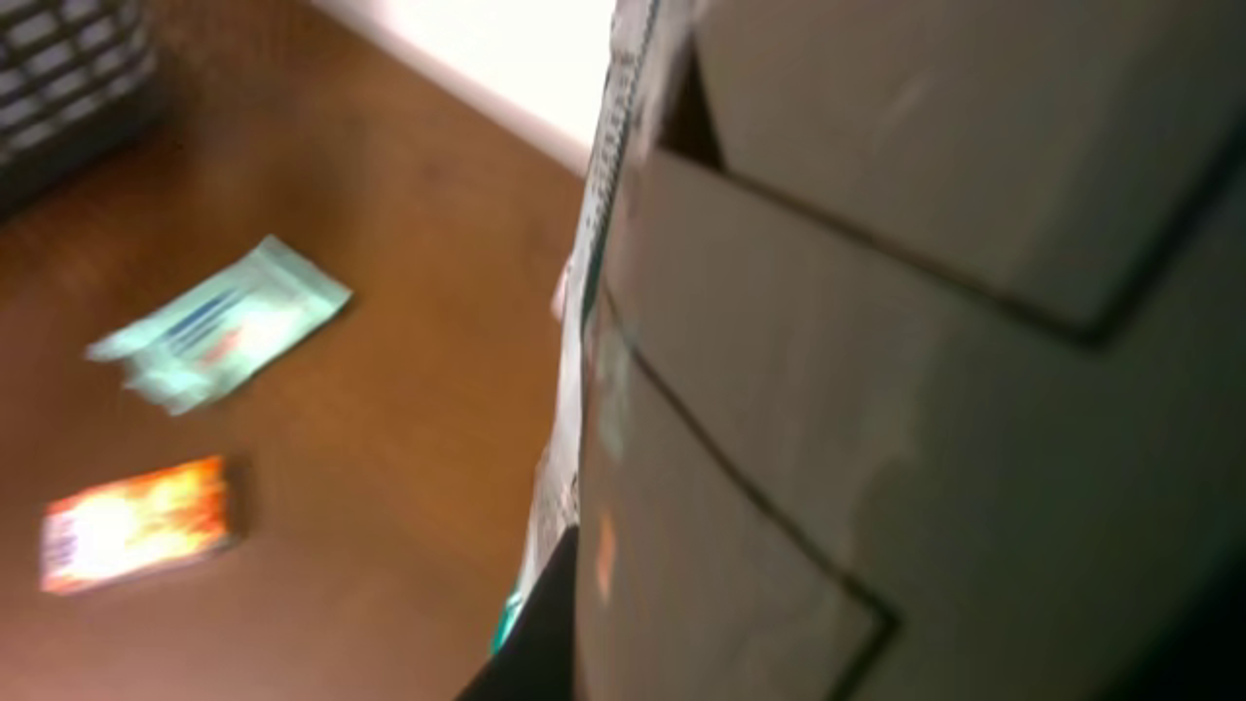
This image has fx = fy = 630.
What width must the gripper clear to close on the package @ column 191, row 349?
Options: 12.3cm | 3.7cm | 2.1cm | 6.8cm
6.8cm
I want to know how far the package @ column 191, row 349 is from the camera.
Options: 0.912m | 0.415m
0.415m
